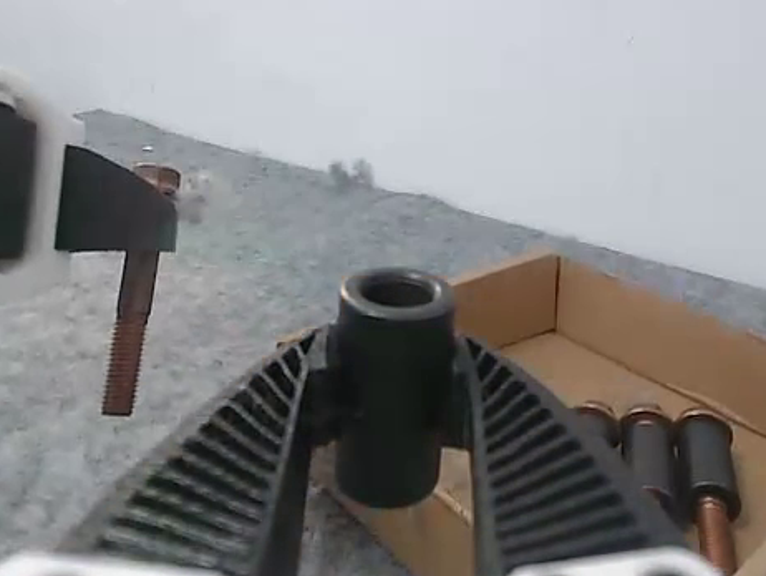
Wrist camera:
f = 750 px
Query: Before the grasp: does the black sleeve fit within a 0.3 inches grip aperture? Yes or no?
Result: No
